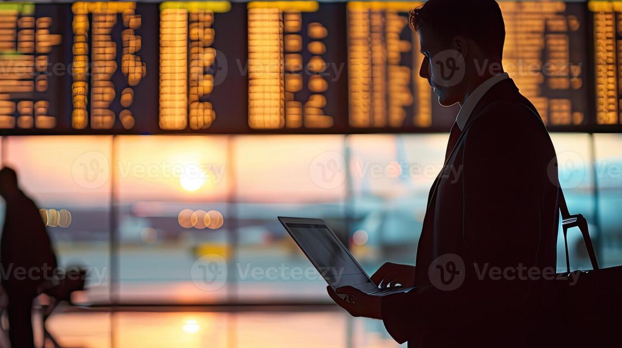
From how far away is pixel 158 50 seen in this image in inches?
257

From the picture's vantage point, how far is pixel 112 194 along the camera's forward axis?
28.6 feet

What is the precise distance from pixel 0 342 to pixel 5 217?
217cm

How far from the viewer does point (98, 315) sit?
843 cm

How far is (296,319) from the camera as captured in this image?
25.5ft

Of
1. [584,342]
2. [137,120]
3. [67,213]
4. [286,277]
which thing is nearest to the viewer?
[584,342]

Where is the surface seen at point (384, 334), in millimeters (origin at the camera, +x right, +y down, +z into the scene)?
(702, 1545, 6956)

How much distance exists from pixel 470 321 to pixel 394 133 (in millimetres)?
5665

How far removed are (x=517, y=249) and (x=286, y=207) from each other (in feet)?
41.5

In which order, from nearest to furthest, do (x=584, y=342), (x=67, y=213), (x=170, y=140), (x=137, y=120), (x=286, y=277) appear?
1. (x=584, y=342)
2. (x=137, y=120)
3. (x=170, y=140)
4. (x=286, y=277)
5. (x=67, y=213)

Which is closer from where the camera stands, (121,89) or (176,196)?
(121,89)

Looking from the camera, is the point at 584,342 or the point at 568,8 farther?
the point at 568,8

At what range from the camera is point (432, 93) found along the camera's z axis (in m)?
6.93

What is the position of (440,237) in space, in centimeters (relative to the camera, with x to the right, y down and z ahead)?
(18, 9, 103)

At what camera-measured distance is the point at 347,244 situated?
901 centimetres

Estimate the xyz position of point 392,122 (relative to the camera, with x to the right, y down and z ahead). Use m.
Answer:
(0.74, -0.47, 6.61)

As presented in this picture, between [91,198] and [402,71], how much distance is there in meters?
33.8

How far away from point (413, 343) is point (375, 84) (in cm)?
569

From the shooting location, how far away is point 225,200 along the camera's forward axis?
29.1ft

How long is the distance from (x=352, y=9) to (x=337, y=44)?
1.20 ft

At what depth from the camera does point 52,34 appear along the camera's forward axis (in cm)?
660

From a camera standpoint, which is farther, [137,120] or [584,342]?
[137,120]

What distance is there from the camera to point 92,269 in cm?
1009
